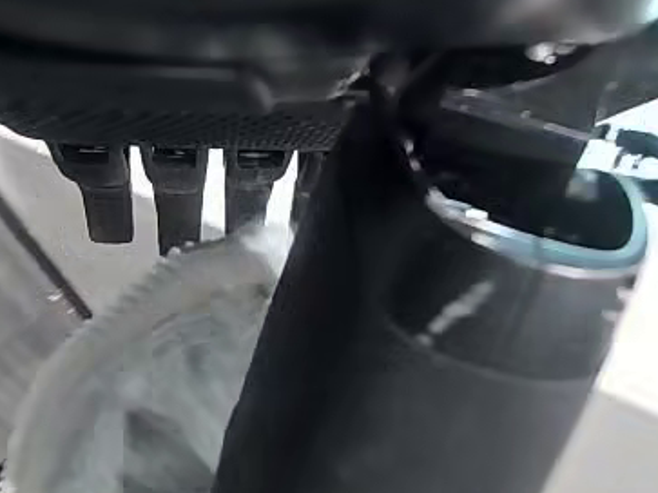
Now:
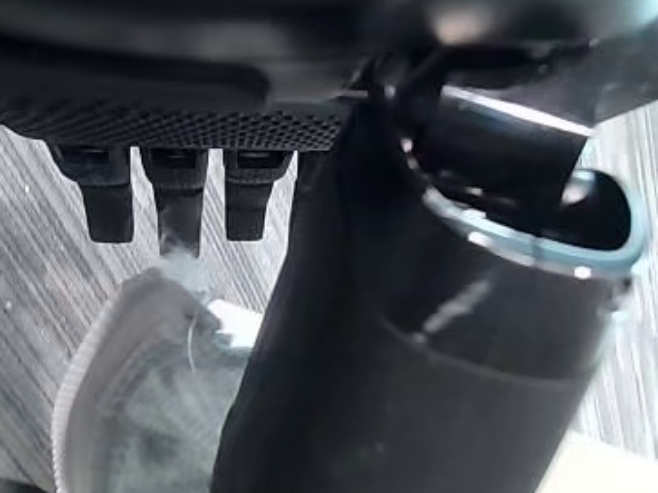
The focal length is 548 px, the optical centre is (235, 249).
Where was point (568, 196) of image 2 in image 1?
on the gripper
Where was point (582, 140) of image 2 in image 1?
on the gripper
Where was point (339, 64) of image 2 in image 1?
on the gripper
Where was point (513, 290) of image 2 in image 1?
on the gripper
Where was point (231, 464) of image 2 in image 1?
on the gripper
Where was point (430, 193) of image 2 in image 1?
on the gripper
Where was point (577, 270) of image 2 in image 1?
on the gripper
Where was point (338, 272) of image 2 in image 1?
on the gripper
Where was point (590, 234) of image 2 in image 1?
on the gripper
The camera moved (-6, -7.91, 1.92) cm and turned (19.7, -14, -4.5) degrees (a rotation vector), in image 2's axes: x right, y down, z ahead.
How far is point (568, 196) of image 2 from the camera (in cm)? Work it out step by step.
In image 1: it moves with the camera, so can't triangulate
Depth ≈ 5.5 cm
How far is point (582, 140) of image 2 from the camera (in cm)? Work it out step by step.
In image 1: it moves with the camera, so can't triangulate
Depth ≈ 5.0 cm
